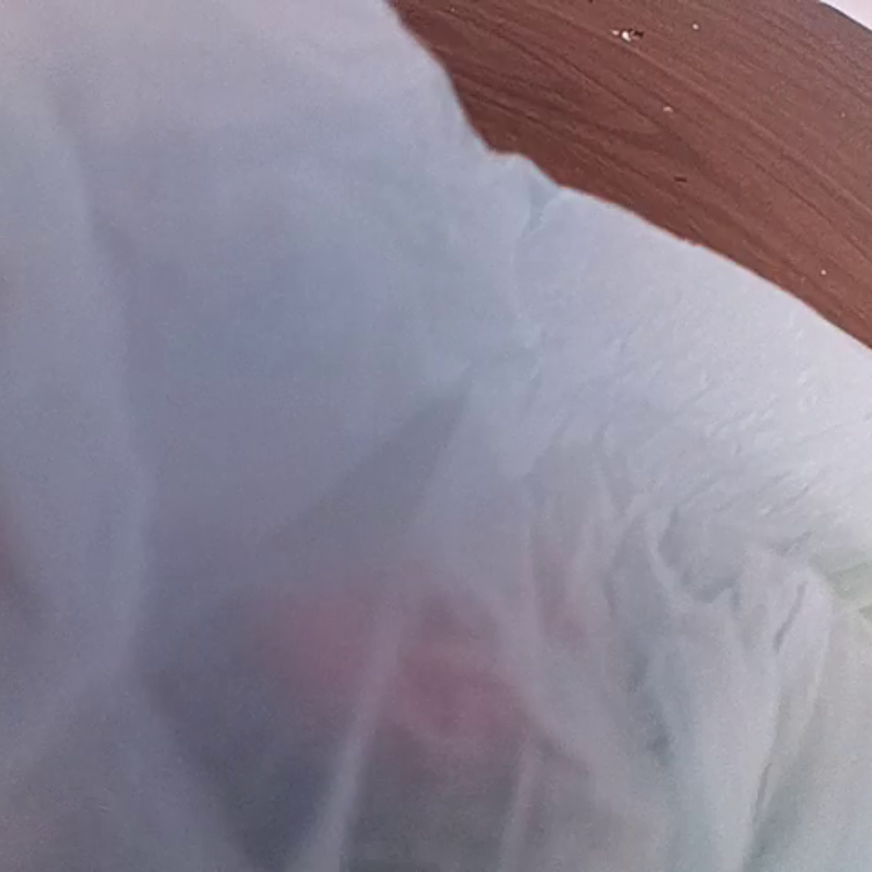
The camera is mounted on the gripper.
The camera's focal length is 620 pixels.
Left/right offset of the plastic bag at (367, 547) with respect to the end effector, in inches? It comes to 0.5 in to the left.
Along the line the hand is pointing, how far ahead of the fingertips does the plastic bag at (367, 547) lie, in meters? 0.076 m forward.
